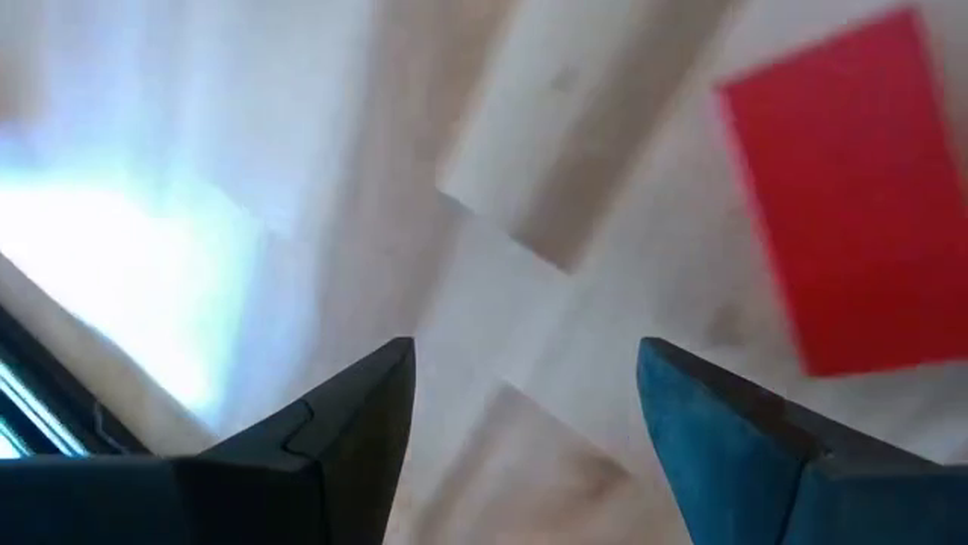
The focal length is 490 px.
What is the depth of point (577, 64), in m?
0.114
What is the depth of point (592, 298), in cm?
13.0
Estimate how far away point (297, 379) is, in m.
0.194
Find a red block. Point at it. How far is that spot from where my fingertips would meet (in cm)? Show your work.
Where the fingertips would meet: at (532, 362), depth ≈ 11.0 cm
Red block: at (835, 112), depth ≈ 9.2 cm
Forward = object depth - fingertip depth = 9.2 - 11.0 = -1.8 cm
Right of the fingertips ≈ 5.6 cm
Down from the fingertips ≈ -5.0 cm
Straight-line distance = √(forward² + right² + down²) = √((-1.8)² + 5.6² + (-5.0)²) = 7.7 cm
